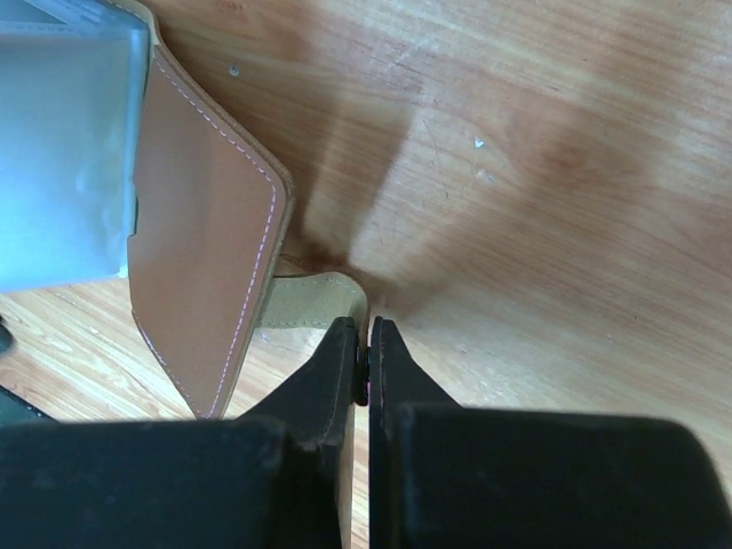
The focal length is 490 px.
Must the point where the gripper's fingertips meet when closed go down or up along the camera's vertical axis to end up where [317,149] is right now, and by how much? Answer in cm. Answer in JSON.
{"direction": "up", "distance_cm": 5.1}

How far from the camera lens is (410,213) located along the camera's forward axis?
13.3cm

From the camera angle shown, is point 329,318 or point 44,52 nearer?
point 44,52

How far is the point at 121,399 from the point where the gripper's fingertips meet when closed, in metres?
0.16

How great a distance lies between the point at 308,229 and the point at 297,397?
7.3 cm

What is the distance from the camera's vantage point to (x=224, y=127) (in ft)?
0.38

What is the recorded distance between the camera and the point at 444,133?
11.8 centimetres

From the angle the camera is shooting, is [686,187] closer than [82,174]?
Yes

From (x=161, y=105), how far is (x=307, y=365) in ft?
0.28

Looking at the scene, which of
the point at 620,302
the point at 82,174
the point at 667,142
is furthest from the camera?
the point at 82,174

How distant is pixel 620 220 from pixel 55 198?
153mm

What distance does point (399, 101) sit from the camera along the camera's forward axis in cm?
11.9

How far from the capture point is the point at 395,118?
0.12 meters

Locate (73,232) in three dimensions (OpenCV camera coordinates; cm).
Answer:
(-9.2, -1.3, 15.3)

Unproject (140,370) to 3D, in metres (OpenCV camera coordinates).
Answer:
(-0.107, 0.045, 0.229)

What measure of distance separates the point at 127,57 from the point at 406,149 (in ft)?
0.26

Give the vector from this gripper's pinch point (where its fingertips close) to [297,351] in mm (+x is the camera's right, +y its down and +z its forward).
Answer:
(-17, 11, 30)

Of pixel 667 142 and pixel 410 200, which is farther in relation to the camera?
pixel 410 200

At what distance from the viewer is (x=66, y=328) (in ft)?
0.78

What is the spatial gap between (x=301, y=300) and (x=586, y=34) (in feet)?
0.34

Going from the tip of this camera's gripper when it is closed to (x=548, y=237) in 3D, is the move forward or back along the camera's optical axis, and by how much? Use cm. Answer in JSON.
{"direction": "back", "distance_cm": 2.8}

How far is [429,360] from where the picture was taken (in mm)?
156

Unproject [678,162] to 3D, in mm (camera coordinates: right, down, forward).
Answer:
(65, -23, 102)

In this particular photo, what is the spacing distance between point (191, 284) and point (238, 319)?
2.3 centimetres

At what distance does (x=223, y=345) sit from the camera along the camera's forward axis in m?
0.14

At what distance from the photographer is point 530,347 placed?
138 mm

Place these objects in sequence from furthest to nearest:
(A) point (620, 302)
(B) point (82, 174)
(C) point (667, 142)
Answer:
(B) point (82, 174) > (A) point (620, 302) > (C) point (667, 142)
